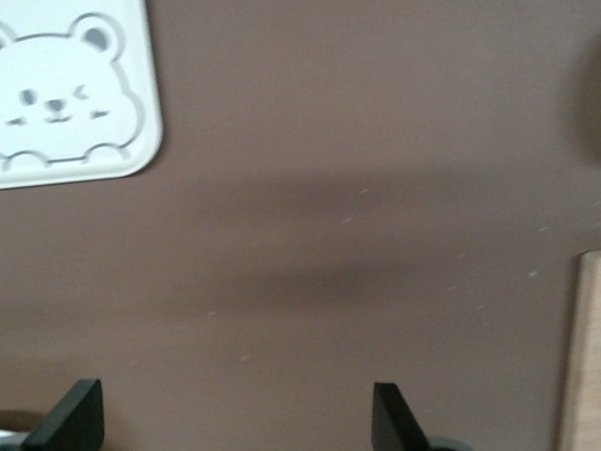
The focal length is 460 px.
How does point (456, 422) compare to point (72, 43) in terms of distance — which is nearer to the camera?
point (72, 43)

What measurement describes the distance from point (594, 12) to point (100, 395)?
437 mm

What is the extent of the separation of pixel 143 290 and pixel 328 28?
247 mm

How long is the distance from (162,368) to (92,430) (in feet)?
0.84

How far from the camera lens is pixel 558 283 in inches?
16.96

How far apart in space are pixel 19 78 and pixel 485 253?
392 mm

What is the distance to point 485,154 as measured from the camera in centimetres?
38.8

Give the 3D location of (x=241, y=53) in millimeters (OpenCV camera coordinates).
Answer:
(-43, -126, 334)

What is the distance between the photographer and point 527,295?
0.43 meters

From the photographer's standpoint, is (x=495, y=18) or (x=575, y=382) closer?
(x=495, y=18)

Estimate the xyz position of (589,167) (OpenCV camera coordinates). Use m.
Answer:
(0.247, -0.050, 0.408)

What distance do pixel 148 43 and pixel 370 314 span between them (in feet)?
0.91

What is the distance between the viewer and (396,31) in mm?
351

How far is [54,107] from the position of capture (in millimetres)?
316

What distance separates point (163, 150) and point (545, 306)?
36.3 cm

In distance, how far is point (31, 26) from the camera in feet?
0.99

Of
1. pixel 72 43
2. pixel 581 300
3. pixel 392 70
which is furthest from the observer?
pixel 581 300

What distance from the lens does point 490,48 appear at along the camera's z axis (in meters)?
0.37

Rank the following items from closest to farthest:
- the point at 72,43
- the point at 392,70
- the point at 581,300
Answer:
the point at 72,43, the point at 392,70, the point at 581,300

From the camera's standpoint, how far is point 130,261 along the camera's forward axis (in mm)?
355

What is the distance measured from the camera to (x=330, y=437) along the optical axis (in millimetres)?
427

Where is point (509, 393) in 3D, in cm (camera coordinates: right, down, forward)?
(20.0, 16.0, 45.1)

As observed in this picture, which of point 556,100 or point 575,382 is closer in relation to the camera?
point 556,100
